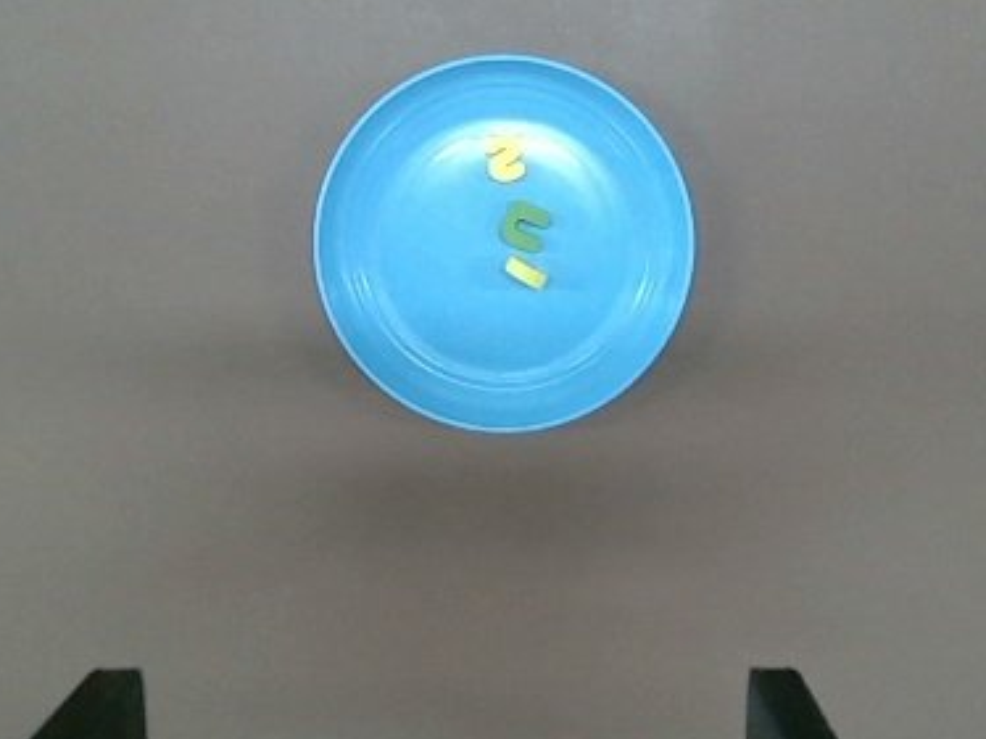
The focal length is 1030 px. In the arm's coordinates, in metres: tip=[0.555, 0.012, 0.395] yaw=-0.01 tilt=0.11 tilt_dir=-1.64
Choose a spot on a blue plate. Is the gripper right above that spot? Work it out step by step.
Blue plate: pixel (502, 228)
Going straight down, the gripper lands at: (499, 277)
Offset right in the picture ≈ 0.002 m
Offset up in the picture ≈ 0.026 m
Picture right, in the arm's axes = (cos(yaw), sin(yaw)) = (cos(-0.01), sin(-0.01)) = (1.000, -0.010)
Picture up, in the arm's axes = (-sin(yaw), cos(yaw)) = (0.010, 1.000)
Move = offset right · picture right + offset up · picture up = 0.002 · (1.000, -0.010) + 0.026 · (0.010, 1.000) = (0.002, 0.026) m
New position = tip + move = (0.555, 0.012) + (0.002, 0.026) = (0.557, 0.038) m
Distance to move = √(0.002² + 0.026²) = 0.026 m
Lined up (within 0.02 m)? 0.026 ≥ 0.02, so no
